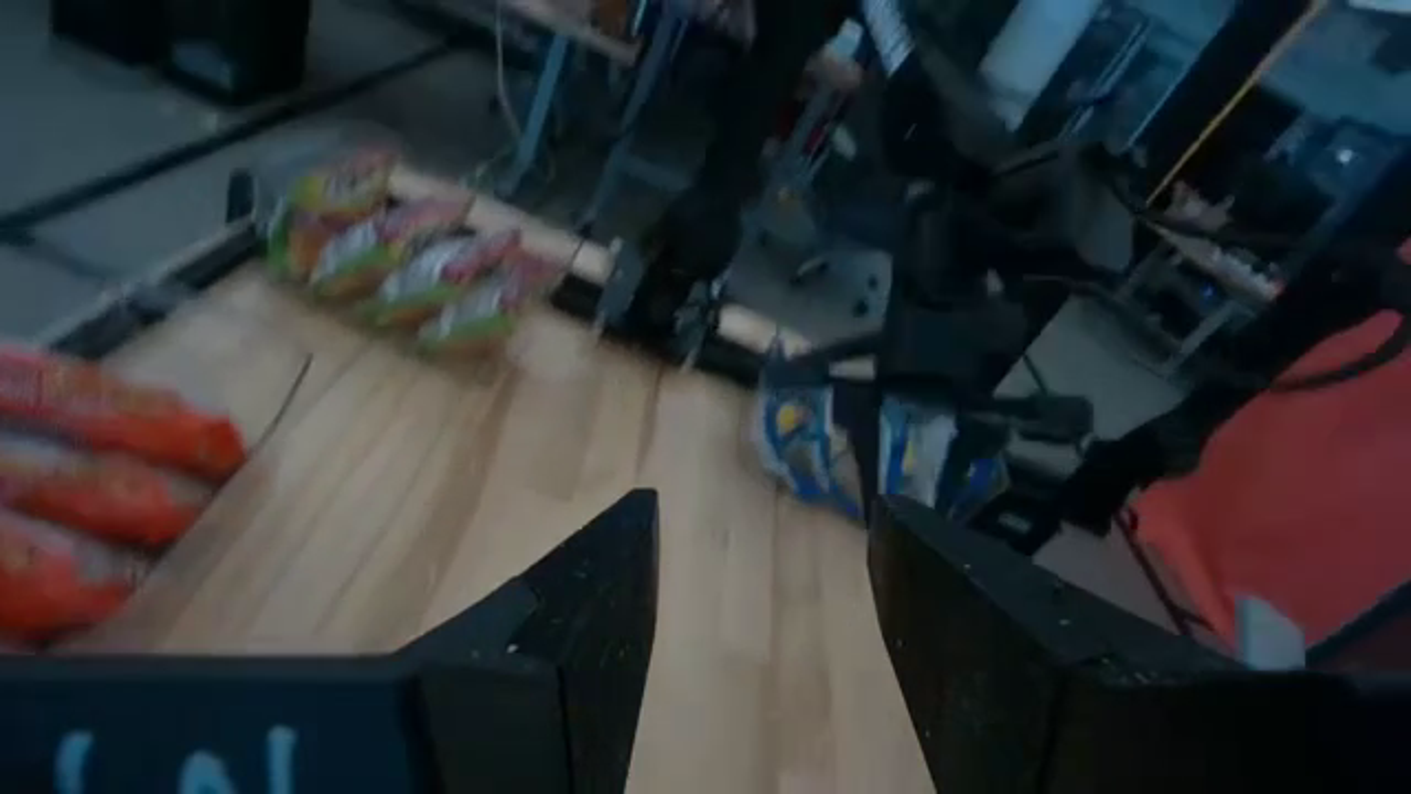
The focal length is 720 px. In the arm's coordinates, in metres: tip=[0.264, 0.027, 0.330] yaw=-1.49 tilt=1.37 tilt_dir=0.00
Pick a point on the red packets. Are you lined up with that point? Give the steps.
Red packets: pixel (100, 490)
Spot straight below the gripper: below the image
Offset right in the image ≈ -0.222 m
Offset up in the image ≈ 0.174 m
Image right, in the arm's axes = (cos(yaw), sin(yaw)) = (cos(-1.49), sin(-1.49)) = (0.081, -0.997)
Image up, in the arm's axes = (-sin(yaw), cos(yaw)) = (0.997, 0.081)
Move = offset right * image right + offset up * image up = -0.222 * (0.081, -0.997) + 0.174 * (0.997, 0.081) = (0.155, 0.235) m
Target = tip + move = (0.264, 0.027) + (0.155, 0.235) = (0.419, 0.262) m
Length of the move = sqrt(0.155^2 + 0.235^2) = 0.282 m
Lined up (within 0.02 m)? 0.282 >= 0.02, so no
